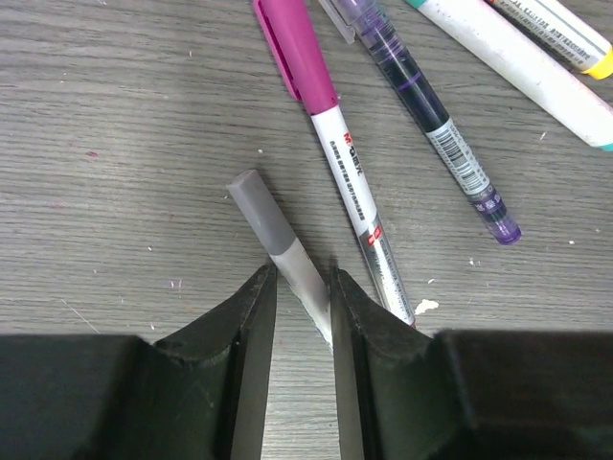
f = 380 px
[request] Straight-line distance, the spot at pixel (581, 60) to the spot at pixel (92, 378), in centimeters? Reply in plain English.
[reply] The segment joining the spot at pixel (581, 60) and the spot at pixel (92, 378) has a length of 16.0 cm.
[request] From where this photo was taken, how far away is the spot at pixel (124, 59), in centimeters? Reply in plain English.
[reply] From the viewpoint of this photo, the spot at pixel (124, 59) is 11.8 cm away.
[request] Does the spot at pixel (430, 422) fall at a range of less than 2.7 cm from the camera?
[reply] no
